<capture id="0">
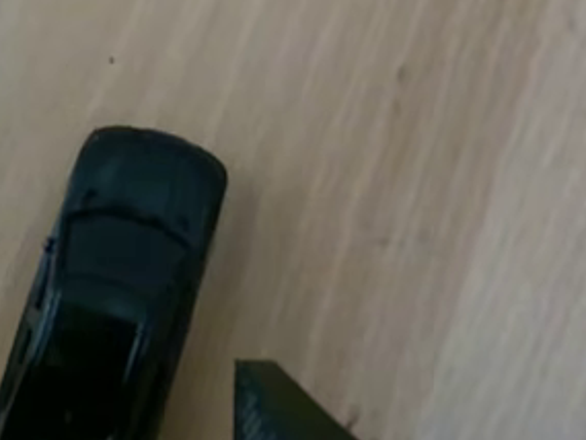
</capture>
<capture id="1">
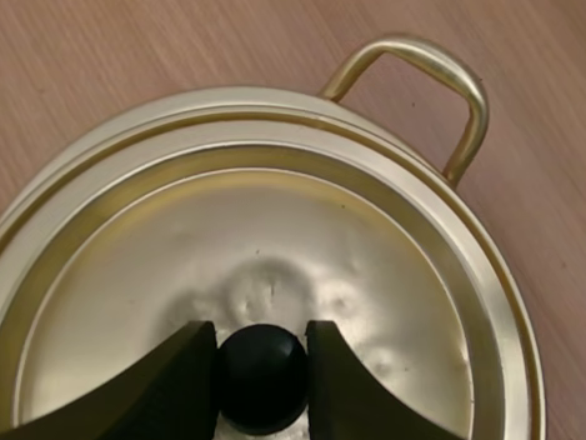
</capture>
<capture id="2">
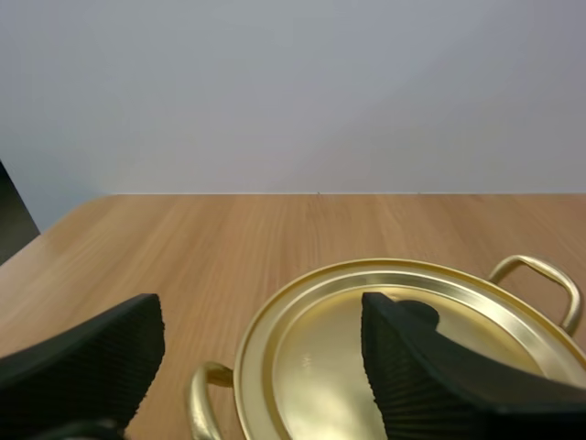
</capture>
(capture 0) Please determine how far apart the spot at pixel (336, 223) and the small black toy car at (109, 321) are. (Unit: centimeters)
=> ~5 centimetres
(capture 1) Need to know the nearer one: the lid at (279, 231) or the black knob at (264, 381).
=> The black knob
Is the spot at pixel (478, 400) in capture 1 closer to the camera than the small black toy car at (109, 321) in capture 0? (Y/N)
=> N
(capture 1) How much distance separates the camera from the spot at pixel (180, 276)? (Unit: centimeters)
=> ~15 centimetres
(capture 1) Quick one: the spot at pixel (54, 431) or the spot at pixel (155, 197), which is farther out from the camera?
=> The spot at pixel (155, 197)
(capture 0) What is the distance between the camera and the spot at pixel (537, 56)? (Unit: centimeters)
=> ~16 centimetres
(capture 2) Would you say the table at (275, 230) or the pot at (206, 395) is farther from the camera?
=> The table
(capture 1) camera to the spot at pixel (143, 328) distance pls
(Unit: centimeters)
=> ~15 centimetres
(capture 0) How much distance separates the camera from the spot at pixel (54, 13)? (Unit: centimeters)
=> ~15 centimetres
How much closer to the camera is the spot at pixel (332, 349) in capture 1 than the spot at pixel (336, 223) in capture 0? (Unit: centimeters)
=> 5 centimetres
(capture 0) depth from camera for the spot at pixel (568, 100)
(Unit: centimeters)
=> ~16 centimetres
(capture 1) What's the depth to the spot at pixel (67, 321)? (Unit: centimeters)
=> ~15 centimetres
